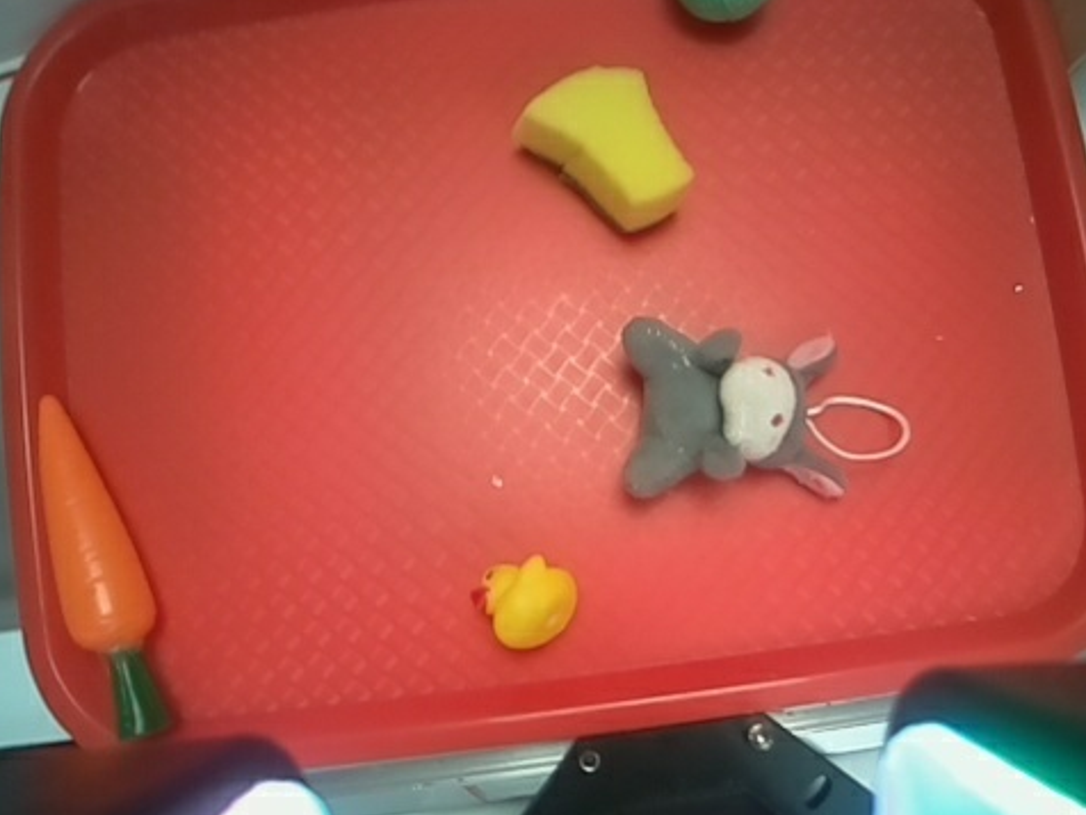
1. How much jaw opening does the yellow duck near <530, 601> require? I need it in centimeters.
Around 3.2 cm, I'd say.
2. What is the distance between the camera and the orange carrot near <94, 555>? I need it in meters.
That's 0.251 m.
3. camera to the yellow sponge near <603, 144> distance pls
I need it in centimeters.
It's 25.4 cm away.
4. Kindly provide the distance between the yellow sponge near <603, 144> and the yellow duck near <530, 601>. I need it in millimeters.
approx 157 mm
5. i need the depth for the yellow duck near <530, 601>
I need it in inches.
Close to 9.9 in.
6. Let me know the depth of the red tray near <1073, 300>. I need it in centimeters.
The depth is 27.7 cm.
